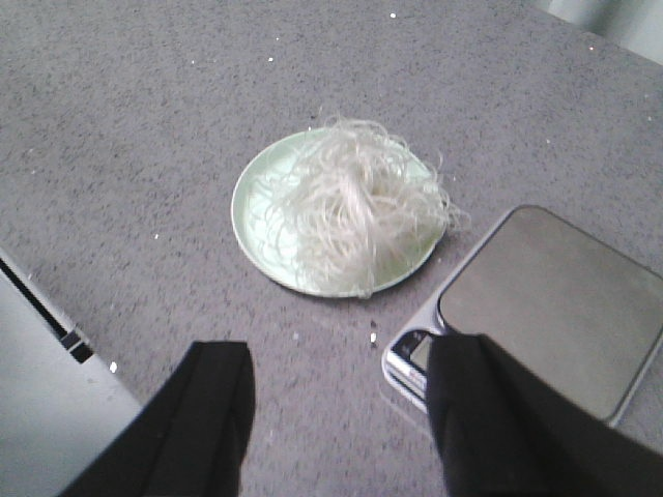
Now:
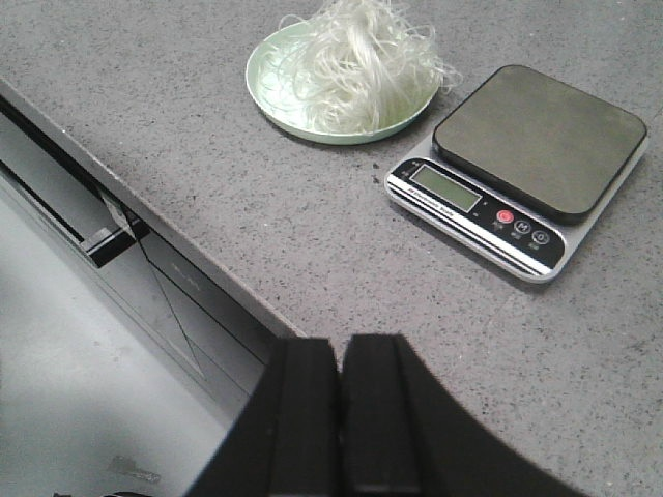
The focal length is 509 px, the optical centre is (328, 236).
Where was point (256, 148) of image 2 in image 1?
[241, 299]
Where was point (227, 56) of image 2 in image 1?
[212, 171]
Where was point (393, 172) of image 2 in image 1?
[392, 348]
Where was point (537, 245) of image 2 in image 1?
hidden
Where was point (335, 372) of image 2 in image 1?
on the gripper
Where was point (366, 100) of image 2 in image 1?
[358, 263]
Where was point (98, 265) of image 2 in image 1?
[80, 363]
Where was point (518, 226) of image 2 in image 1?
hidden
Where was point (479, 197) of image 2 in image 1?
hidden
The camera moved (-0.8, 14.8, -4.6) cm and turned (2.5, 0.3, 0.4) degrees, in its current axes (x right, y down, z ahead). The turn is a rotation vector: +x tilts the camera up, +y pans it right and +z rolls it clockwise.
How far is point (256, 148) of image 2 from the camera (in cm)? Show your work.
Same point in image 1: (241, 299)
Lens distortion: small
With the camera's turn undone = (241, 299) rotated by (-2.5, -0.3, -0.4) degrees = (238, 322)
Parallax in y = 322 - 148 = 174 px
Pixels from centre = 322 - 236 = 86 px
Depth = (focal length × move down - pixels from centre × move ahead) / parallax = (509 × 14.8 - 86 × (-4.6)) / 174 = (7533.2 - (-395.6)) / 174 = 7928.8 / 174 = 45.6 cm
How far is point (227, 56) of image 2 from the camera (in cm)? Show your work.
Same point in image 1: (212, 171)
Lens distortion: small
With the camera's turn undone = (212, 171) rotated by (-2.5, -0.3, -0.4) degrees = (209, 194)
Parallax in y = 194 - 56 = 138 px
Pixels from centre = 194 - 236 = -42 px
Depth = (focal length × move down - pixels from centre × move ahead) / parallax = (509 × 14.8 - (-42) × (-4.6)) / 138 = (7533.2 - 193.2) / 138 = 7340 / 138 = 53.2 cm
